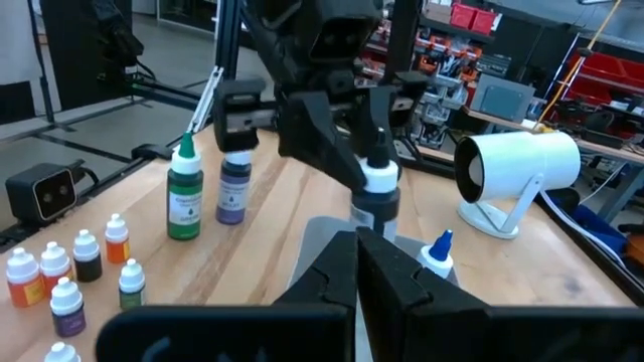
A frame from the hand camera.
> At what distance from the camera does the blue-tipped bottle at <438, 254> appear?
The camera is 260 mm from the blue-tipped bottle at <438, 254>.
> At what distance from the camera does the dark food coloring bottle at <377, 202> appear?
The camera is 224 mm from the dark food coloring bottle at <377, 202>.
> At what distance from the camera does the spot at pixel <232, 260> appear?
The camera is 342 mm from the spot at pixel <232, 260>.
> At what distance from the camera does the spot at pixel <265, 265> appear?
The camera is 348 mm from the spot at pixel <265, 265>.
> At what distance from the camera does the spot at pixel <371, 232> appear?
The camera is 99 mm from the spot at pixel <371, 232>.
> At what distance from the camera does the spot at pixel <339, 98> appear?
The camera is 258 mm from the spot at pixel <339, 98>.
